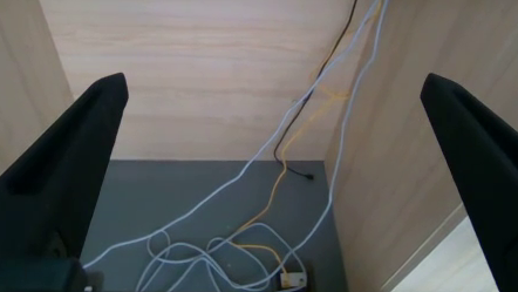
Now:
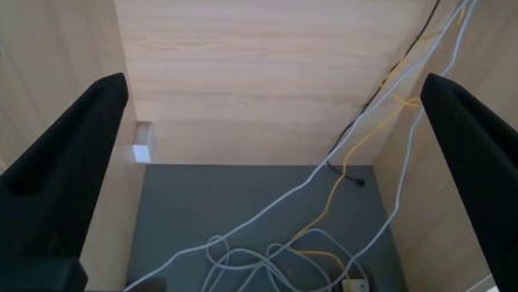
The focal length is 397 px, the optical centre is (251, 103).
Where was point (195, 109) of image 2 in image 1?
[135, 103]
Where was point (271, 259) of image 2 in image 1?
[210, 253]
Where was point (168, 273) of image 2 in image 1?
[102, 267]
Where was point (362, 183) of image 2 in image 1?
[311, 178]
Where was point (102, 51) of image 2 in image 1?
[16, 43]
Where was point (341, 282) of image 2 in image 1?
[279, 275]
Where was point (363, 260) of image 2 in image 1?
[304, 254]
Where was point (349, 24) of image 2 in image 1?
[274, 17]
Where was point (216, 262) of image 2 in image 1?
[155, 255]
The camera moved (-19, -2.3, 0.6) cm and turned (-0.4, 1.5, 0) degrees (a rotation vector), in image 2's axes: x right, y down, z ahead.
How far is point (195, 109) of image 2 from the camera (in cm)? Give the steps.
In image 1: (135, 103)
Lens distortion: small
With the camera's turn undone = (135, 103) rotated by (0.4, -1.5, 0) degrees = (124, 100)
Shift in x = 124 - 195 = -71 px
Pixels from centre = 124 - 251 = -127 px
Depth = (focal length · move right - pixels from centre · move ahead) / shift = (397 · (-19) - (-127) · 0.6) / (-71) = (-7543 - (-76.2)) / (-71) = -7466.8 / (-71) = 105.2 cm
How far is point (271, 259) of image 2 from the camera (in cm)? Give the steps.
In image 1: (210, 253)
Lens distortion: small
With the camera's turn undone = (210, 253) rotated by (0.4, -1.5, 0) degrees = (200, 250)
Shift in x = 200 - 271 = -71 px
Pixels from centre = 200 - 251 = -51 px
Depth = (focal length · move right - pixels from centre · move ahead) / shift = (397 · (-19) - (-51) · 0.6) / (-71) = (-7543 - (-30.6)) / (-71) = -7512.4 / (-71) = 105.8 cm
